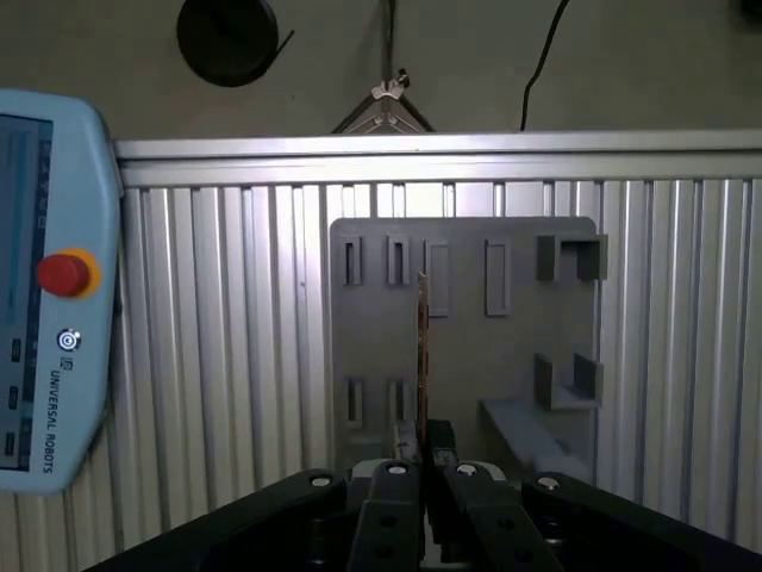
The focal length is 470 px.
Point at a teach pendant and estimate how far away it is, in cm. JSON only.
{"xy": [54, 299], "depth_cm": 33.6}
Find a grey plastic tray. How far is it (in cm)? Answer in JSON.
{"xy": [500, 346], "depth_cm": 37.0}
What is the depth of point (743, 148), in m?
0.367
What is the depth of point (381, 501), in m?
0.099
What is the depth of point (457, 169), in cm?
36.6
